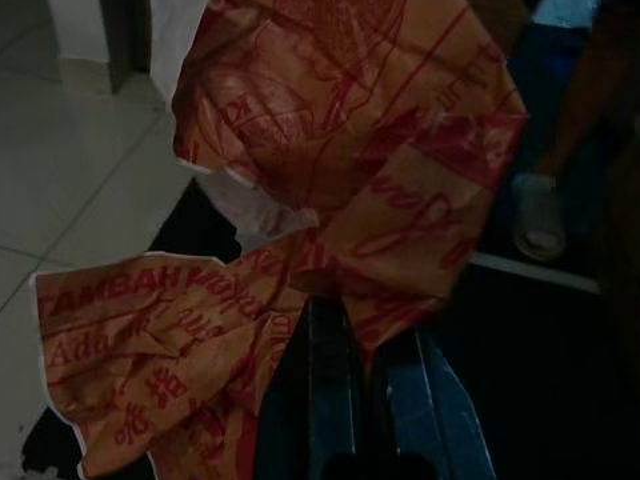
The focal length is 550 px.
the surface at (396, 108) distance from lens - 8.9 cm
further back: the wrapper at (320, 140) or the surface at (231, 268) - the surface at (231, 268)
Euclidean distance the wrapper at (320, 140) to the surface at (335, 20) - 2.4 cm
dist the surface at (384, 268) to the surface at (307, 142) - 2.5 cm
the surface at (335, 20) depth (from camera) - 9.5 cm
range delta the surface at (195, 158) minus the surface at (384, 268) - 3.4 cm
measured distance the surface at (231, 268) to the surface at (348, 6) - 6.3 cm
